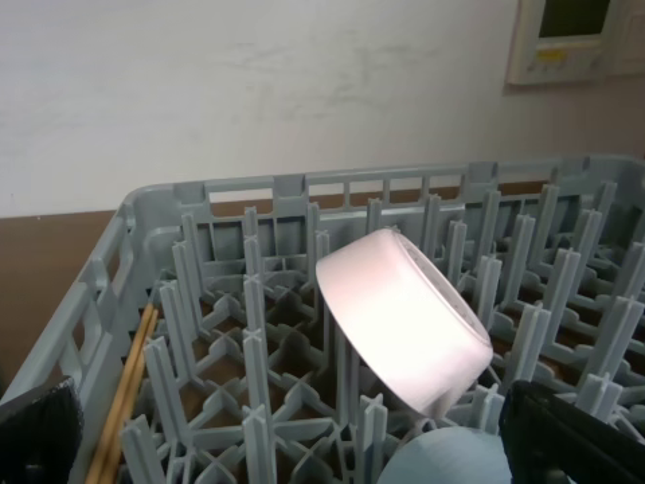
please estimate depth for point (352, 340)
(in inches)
8.8 inches
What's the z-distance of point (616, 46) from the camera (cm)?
59.8 centimeters
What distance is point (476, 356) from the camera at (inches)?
9.1 inches
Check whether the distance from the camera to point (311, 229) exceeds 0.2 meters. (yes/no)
yes
